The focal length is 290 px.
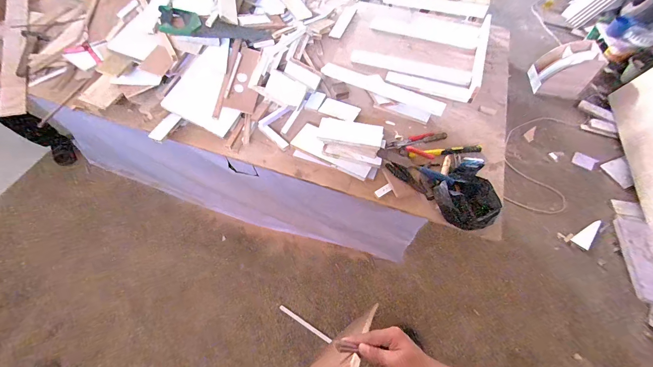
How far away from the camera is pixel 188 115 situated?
101.8cm

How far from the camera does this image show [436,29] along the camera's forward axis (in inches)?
60.05

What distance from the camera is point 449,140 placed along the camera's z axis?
3.818 ft

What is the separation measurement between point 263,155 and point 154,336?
1.117 metres

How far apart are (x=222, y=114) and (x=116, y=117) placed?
452 millimetres

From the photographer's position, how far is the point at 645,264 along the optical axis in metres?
1.532

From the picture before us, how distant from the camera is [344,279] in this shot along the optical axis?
1542mm

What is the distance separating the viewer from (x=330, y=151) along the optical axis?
0.952 metres

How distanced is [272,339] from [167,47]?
1.373 metres

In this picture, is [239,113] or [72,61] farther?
[72,61]

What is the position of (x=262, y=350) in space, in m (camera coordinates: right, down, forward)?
(-0.316, 0.821, 1.416)

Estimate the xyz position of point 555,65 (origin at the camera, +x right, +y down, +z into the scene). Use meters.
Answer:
(1.669, -0.861, 2.103)

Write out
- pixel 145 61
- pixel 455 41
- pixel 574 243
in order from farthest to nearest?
pixel 574 243
pixel 455 41
pixel 145 61

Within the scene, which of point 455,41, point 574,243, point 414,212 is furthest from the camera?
point 574,243

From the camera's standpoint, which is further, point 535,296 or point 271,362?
point 271,362

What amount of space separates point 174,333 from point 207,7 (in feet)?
4.972

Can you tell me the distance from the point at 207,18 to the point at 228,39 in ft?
0.324

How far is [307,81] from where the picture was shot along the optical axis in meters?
1.147

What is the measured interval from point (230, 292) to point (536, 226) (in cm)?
174.9

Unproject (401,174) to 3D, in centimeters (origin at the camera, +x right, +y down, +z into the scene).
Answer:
(24.0, -2.9, 92.5)

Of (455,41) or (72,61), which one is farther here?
(455,41)

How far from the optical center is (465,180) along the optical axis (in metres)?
0.880

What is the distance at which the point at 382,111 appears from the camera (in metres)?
1.125
